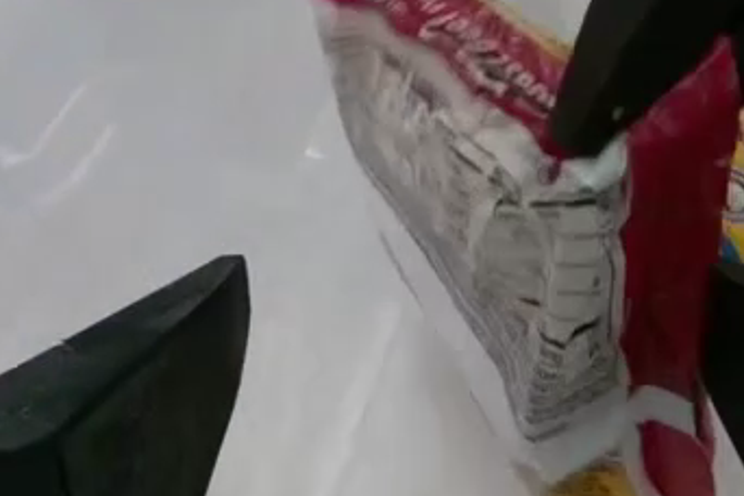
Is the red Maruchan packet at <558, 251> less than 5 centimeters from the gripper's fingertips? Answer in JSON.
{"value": true}
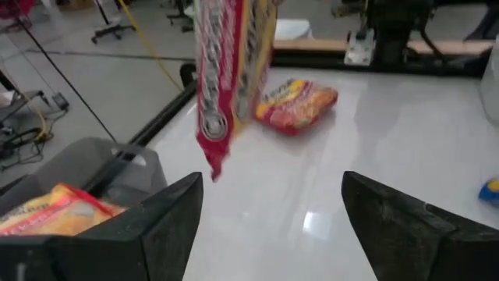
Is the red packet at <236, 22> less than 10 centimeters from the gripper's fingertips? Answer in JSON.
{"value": true}
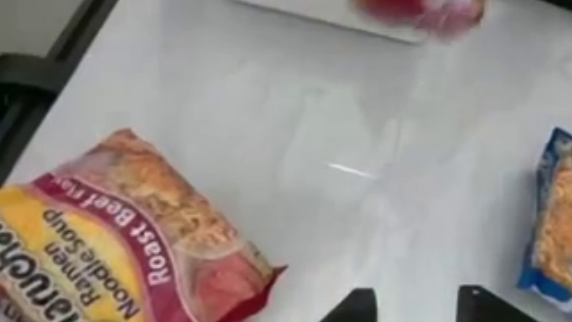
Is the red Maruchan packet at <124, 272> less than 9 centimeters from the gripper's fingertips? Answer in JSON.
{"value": false}
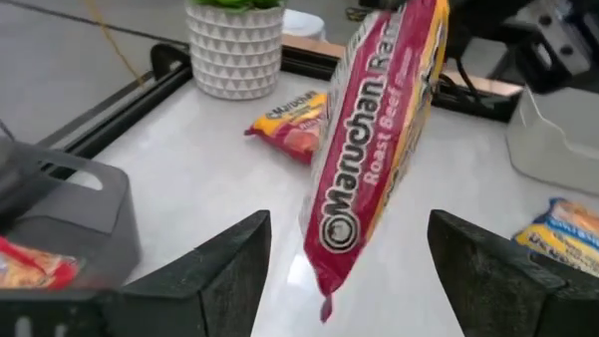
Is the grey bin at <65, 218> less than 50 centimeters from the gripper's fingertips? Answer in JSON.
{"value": true}
